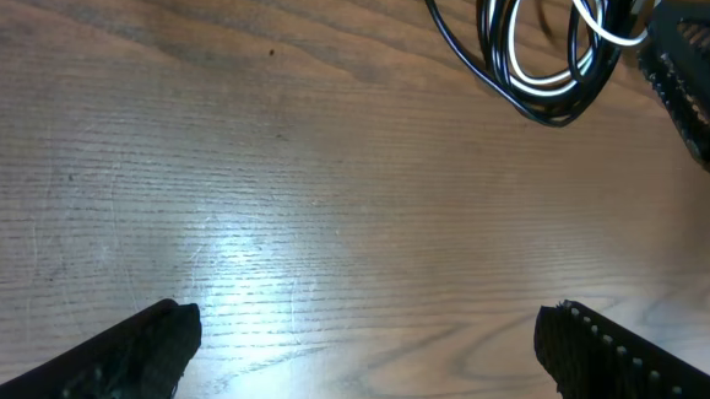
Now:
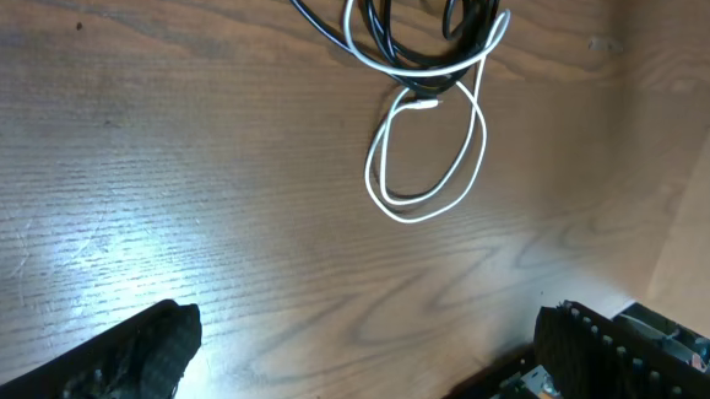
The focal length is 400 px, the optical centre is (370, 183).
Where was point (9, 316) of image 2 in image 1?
[182, 293]
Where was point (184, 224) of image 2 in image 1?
[325, 233]
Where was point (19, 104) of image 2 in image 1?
[218, 116]
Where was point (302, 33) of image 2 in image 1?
[453, 63]
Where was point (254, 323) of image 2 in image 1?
[369, 336]
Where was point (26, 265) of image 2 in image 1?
[200, 253]
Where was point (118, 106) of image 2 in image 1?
[289, 122]
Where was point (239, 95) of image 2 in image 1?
[390, 118]
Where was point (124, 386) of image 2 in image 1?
on the gripper
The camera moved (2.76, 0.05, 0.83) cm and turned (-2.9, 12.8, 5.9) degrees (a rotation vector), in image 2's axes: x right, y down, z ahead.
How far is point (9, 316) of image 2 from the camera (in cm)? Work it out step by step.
Same point in image 1: (182, 293)
Lens distortion: small
Without the rotation = (182, 293) rotated by (2.9, -12.8, -5.9) degrees = (76, 311)
Disparity in x = 76 - 9 = 67 px
Pixels from centre = 76 - 370 = -294 px
Depth = (focal length * move right - pixels from centre * move ahead) / disparity = (400 * 2.76 - (-294) * 0.83) / 67 = (1104 - (-244.02)) / 67 = 1348.02 / 67 = 20.1 cm
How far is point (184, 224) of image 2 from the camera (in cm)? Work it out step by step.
Same point in image 1: (325, 233)
Lens distortion: small
Without the rotation = (325, 233) rotated by (2.9, -12.8, -5.9) degrees = (236, 224)
Disparity in x = 236 - 184 = 52 px
Pixels from centre = 236 - 370 = -134 px
Depth = (focal length * move right - pixels from centre * move ahead) / disparity = (400 * 2.76 - (-134) * 0.83) / 52 = (1104 - (-111.22)) / 52 = 1215.22 / 52 = 23.4 cm
